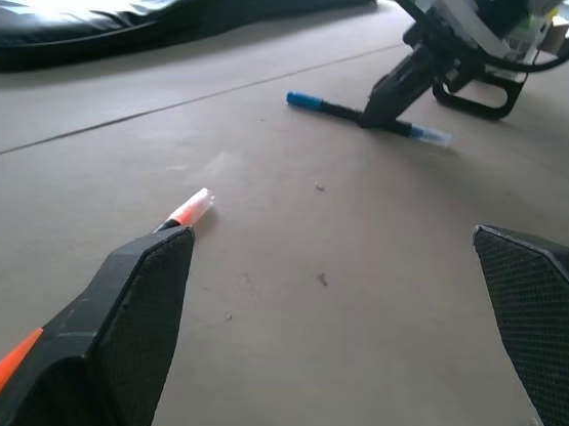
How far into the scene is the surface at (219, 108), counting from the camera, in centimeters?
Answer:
33.3cm
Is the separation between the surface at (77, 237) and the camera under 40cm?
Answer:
yes
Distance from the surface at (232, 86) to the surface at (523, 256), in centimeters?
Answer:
32.9cm
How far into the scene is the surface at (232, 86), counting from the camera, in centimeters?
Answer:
36.8cm
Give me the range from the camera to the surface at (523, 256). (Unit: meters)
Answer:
0.078m
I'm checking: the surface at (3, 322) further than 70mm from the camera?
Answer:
yes
